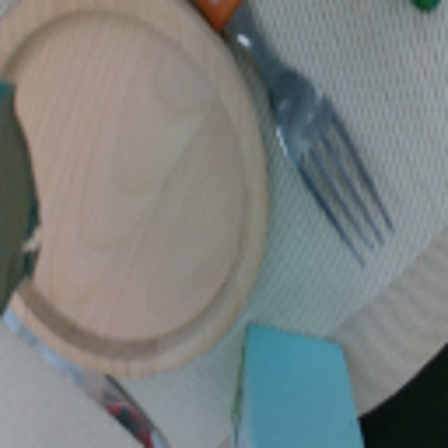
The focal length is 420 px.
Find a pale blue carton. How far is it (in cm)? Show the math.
Pixel: (295, 390)
Opposite edges: (243, 386), (348, 386)
Apparent size = 348 − 243 = 105 px
Actual size ≈ 4.6 cm
Distance from the camera = focal length × actual size ÷ apparent size = 420 × 4.6 ÷ 105 = 18.4 cm
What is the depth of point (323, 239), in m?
0.186
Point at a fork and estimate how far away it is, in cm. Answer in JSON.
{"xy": [316, 141], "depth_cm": 16.7}
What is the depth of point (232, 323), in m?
0.184
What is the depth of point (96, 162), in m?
0.173
